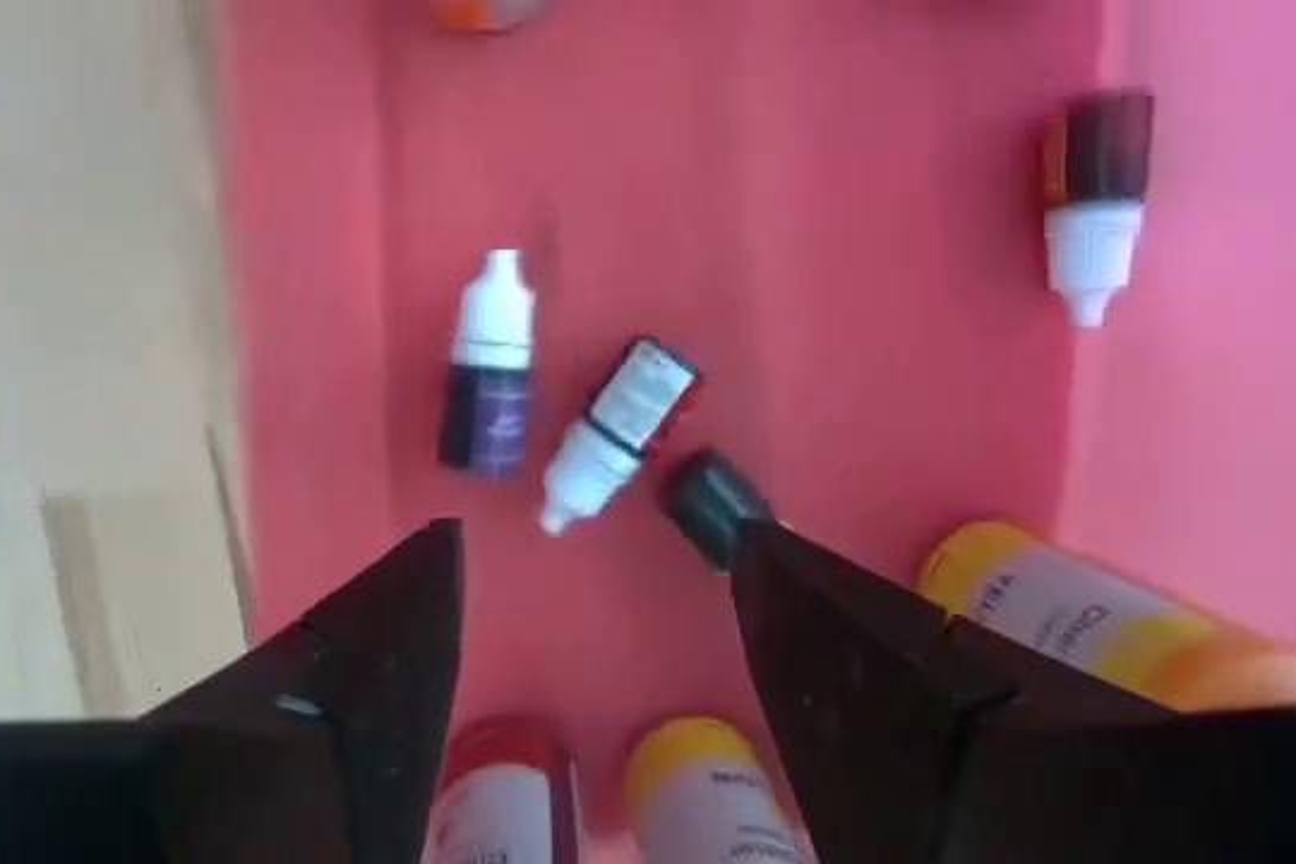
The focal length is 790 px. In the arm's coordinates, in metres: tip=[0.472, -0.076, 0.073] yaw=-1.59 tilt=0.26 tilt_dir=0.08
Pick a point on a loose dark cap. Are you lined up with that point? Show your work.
Loose dark cap: pixel (718, 502)
Spot straight below the gripper: (599, 486)
Gap right in the image ≈ 0.028 m
Gap up in the image ≈ -0.005 m
Image right, in the arm's axes = (cos(yaw), sin(yaw)) = (cos(-1.59), sin(-1.59)) = (-0.019, -1.000)
Image up, in the arm's axes = (-sin(yaw), cos(yaw)) = (1.000, -0.019)
Move = gap right × image right + gap up × image up = 0.028 × (-0.019, -1.000) + (-0.005) × (1.000, -0.019) = (-0.006, -0.028) m
New position = tip + move = (0.472, -0.076) + (-0.006, -0.028) = (0.466, -0.104) m
Length of the move = √((-0.006)² + (-0.028)²) = 0.029 m
Lined up (within 0.02 m)? 0.029 ≥ 0.02, so no
